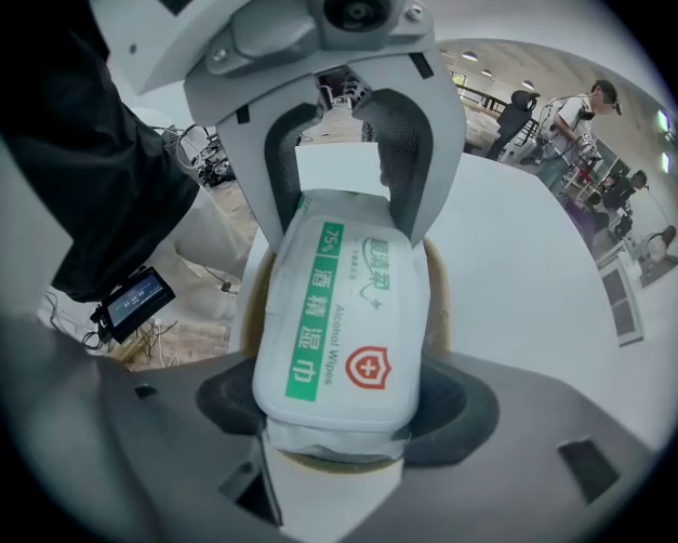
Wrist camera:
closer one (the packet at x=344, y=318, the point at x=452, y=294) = the packet at x=344, y=318
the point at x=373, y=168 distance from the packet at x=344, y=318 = 15 inches
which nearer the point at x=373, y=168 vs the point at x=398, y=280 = the point at x=398, y=280
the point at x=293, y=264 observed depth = 3 inches
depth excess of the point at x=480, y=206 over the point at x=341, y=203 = 7 inches
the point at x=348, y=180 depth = 13 inches
